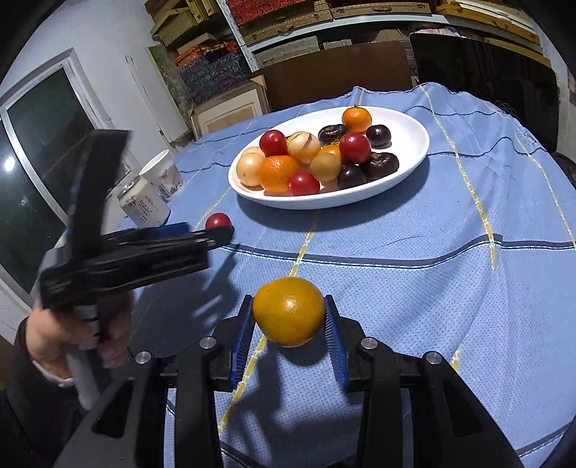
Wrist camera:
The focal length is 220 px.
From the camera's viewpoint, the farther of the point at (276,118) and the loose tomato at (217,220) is the point at (276,118).
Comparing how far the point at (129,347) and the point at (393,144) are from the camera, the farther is the point at (393,144).
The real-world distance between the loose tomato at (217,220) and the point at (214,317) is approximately 10.1 centimeters.
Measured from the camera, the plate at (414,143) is 21.1 centimeters away.
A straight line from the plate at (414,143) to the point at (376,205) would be 10.6 centimeters long.
